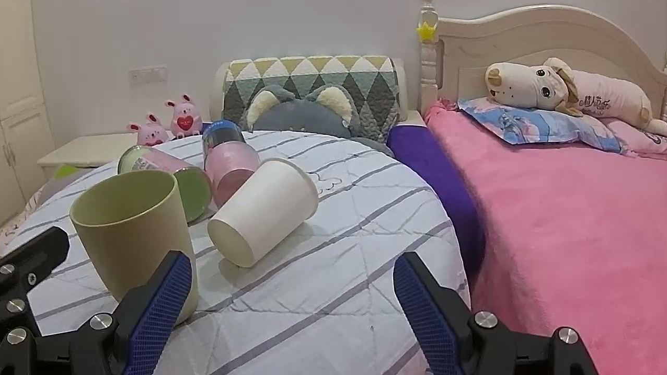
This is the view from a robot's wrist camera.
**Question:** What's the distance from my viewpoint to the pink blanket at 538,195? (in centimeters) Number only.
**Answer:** 58.1

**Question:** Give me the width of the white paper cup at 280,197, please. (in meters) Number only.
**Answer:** 0.058

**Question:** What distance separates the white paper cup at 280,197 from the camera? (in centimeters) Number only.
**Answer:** 27.4

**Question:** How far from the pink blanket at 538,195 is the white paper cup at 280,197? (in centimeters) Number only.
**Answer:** 65.5

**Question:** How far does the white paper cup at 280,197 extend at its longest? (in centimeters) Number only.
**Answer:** 10.3

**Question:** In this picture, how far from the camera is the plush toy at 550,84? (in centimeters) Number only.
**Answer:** 86.9

